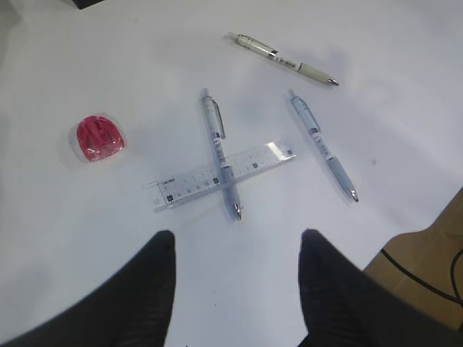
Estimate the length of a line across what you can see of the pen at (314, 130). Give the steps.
True size ≈ 14.9 cm
Edges: (291, 90), (356, 201)
Size in the image = √((356 - 291)² + (201 - 90)²) = 129 px
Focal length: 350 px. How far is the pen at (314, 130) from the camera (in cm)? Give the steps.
Distance from the camera = focal length × true size / size in the image = 350 × 14.9 / 129 = 40.4 cm
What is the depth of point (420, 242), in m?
0.616
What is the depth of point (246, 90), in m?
0.415
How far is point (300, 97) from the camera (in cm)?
42.7
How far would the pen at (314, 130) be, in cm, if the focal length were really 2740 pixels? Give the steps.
Distance from the camera = focal length × true size / size in the image = 2740 × 14.9 / 129 = 316.5 cm
